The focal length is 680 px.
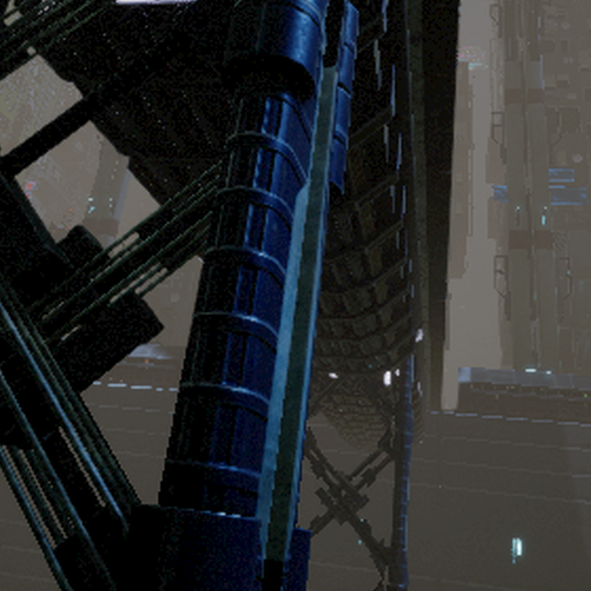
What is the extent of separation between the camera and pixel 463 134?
2188 inches

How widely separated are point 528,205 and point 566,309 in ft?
22.6

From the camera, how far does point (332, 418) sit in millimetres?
23149

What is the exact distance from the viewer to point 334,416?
21858 mm

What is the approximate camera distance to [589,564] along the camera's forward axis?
26.2 m

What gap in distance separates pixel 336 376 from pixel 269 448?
595 inches

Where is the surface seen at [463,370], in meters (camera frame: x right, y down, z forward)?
(7.32, 3.07, 30.24)

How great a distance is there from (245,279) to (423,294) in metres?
14.0

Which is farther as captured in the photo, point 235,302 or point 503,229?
point 503,229

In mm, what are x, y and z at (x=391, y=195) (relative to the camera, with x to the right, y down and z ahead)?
(1248, -1333, 8663)

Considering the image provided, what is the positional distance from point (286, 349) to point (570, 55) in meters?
48.2

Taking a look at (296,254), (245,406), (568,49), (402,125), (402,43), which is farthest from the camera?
(568,49)

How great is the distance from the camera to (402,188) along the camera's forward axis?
365 inches

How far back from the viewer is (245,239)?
250 centimetres

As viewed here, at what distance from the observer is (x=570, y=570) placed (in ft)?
86.2

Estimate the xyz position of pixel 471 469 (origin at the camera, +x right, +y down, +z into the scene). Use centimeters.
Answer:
(691, 660, 2776)

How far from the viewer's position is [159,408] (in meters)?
31.1

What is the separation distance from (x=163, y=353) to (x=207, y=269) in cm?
3066

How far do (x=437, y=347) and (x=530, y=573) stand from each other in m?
11.4

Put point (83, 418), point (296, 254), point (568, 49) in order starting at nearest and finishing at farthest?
1. point (83, 418)
2. point (296, 254)
3. point (568, 49)

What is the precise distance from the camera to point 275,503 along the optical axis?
2963 millimetres

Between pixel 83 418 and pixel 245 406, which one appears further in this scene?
pixel 83 418

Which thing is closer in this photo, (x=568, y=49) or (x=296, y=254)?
(x=296, y=254)
